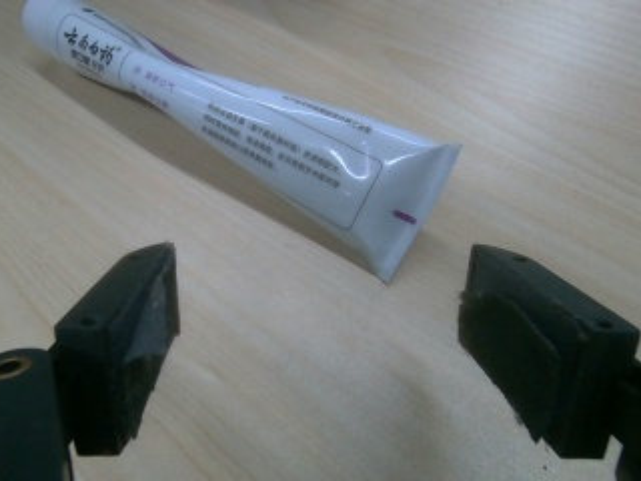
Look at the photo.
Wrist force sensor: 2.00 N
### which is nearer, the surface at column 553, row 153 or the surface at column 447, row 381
The surface at column 447, row 381.

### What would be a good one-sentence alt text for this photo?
A white tube with Chinese writing lies on a light wooden surface beyond two black gripper jaws.

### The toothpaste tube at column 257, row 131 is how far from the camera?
144 mm.

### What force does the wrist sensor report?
2.00 N

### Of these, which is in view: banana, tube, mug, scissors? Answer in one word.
Tube

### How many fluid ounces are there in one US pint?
16 fluid ounces

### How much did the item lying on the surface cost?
Can't tell from the photo

